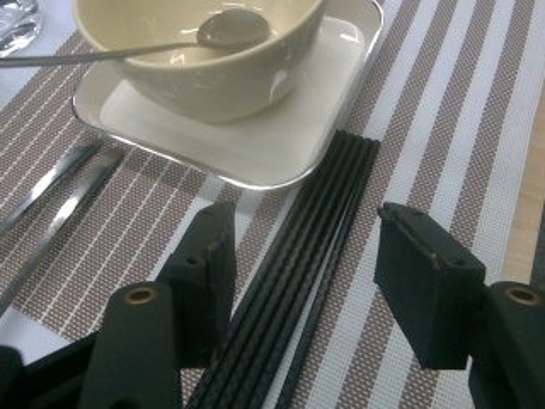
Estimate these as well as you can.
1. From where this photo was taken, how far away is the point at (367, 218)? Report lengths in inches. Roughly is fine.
7 in
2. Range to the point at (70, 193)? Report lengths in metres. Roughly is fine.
0.21 m
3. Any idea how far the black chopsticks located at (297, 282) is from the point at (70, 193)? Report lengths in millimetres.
136 mm
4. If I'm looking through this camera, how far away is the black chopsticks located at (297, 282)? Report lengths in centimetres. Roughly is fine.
17 cm
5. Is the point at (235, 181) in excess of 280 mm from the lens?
No
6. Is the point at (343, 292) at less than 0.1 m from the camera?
No
